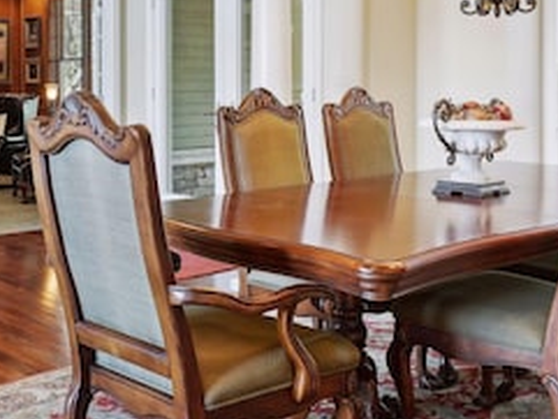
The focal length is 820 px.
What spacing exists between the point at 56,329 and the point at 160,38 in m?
3.48

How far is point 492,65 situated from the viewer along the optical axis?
546 cm

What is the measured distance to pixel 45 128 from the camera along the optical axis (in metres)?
2.03

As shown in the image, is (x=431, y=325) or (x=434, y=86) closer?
(x=431, y=325)

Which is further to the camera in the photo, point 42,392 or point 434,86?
point 434,86

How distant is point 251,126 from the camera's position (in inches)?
135

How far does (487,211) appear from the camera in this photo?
2.76 m

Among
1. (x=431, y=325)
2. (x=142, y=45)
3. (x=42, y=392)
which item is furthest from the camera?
(x=142, y=45)

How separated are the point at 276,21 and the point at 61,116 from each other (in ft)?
9.85

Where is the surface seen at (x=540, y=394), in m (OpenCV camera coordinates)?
(0.96, 0.67, 3.28)

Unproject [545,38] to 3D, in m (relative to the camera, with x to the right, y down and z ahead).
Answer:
(1.68, -1.10, 5.31)

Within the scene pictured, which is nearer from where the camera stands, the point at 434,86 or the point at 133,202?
the point at 133,202

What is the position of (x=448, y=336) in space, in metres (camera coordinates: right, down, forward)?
(0.49, 0.37, 2.57)

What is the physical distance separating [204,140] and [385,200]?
4.05 metres

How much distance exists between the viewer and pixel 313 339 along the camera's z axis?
2280 mm

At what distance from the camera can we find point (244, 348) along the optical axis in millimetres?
2101

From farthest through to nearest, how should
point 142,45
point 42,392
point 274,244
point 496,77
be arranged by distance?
point 142,45, point 496,77, point 42,392, point 274,244

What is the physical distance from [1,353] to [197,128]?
3556mm

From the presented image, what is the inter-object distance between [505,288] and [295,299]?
0.98 m

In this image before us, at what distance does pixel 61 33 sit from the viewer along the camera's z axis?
331 inches

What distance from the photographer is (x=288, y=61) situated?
492 cm

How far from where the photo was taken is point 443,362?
3566 millimetres

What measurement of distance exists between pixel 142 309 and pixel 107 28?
5.46m
